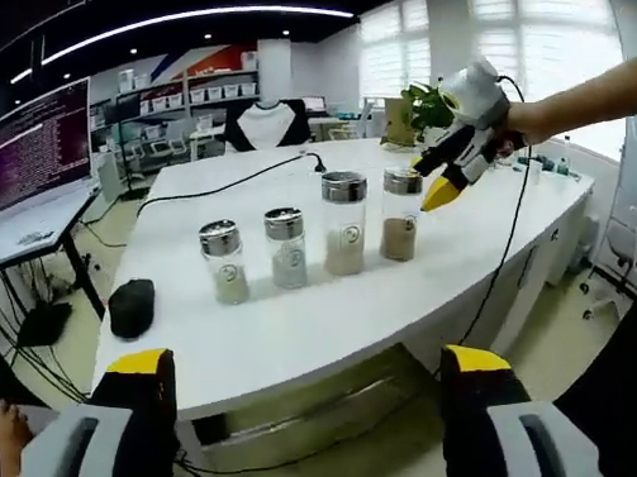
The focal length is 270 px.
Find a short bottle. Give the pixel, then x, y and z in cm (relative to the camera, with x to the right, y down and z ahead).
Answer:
(224,261), at (-10.0, 2.4, 27.2)

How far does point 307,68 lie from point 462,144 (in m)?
5.707

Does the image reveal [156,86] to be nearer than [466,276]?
No

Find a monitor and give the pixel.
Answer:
(38, 143)

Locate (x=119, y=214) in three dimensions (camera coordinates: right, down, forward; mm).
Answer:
(-2503, -298, 2675)

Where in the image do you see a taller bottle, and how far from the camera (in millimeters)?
[343,223], 314 millimeters

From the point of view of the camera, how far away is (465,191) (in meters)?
0.649

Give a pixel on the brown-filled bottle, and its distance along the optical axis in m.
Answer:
(400, 214), 0.342 m

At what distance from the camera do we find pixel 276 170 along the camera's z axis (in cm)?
86.5

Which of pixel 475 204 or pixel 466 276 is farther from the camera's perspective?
pixel 475 204

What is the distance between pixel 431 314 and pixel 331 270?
0.142 metres

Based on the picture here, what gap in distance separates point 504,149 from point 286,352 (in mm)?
342

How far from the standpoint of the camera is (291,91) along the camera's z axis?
4.840 metres

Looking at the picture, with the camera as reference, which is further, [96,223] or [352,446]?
[96,223]

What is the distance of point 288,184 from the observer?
0.718 meters

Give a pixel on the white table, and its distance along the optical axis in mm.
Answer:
(314,314), 286 mm

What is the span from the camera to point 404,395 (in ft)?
2.920

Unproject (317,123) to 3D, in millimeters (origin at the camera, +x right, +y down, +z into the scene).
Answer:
(-9, -1466, 3180)

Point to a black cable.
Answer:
(226,186)

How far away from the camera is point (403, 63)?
298.1cm

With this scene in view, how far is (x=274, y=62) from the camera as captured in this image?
443.1 centimetres

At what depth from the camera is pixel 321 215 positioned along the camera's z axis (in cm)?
51.8

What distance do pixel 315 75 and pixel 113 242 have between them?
498.7 cm
